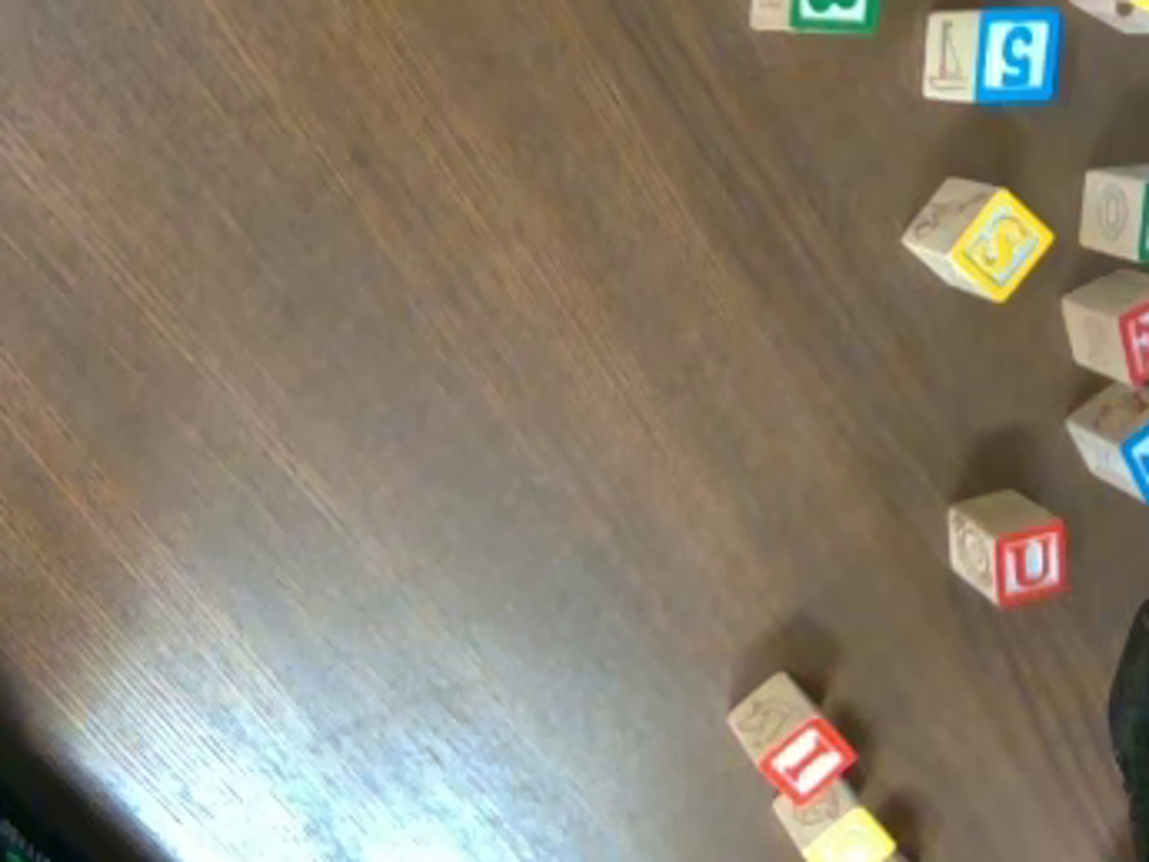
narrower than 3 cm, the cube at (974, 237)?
nope
